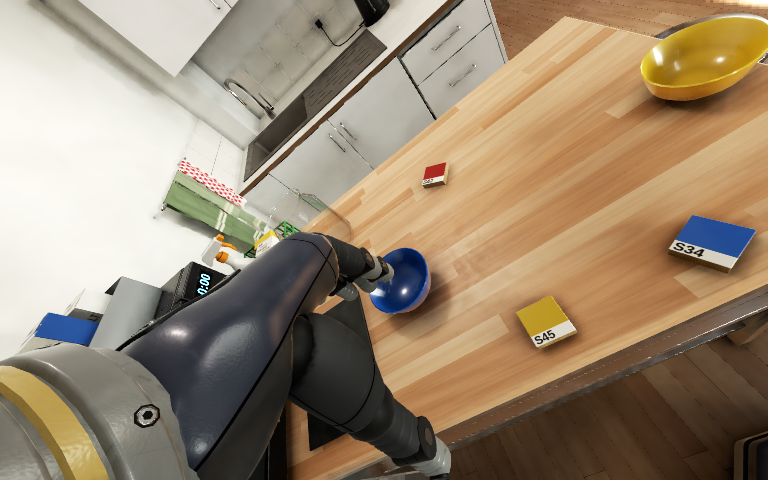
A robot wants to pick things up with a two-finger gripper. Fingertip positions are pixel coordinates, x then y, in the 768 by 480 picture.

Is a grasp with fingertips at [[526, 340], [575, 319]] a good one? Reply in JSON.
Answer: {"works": true}

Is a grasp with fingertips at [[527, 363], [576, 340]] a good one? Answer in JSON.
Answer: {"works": false, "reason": "slips"}

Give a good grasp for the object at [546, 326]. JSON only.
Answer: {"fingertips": [[521, 334], [571, 311]]}

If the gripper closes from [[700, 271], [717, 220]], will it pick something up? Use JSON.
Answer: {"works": true}

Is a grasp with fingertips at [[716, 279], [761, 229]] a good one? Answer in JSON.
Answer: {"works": true}

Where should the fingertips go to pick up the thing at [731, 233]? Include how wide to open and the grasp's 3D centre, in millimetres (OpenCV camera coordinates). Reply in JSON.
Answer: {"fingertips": [[691, 269], [724, 220]], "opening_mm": 82, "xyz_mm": [435, 7, 388]}

